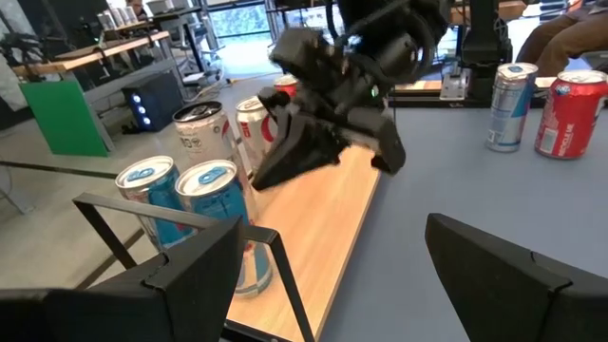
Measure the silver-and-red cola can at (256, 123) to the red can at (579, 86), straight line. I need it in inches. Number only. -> 17.4
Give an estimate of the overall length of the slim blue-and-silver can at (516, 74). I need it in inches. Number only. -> 5.4
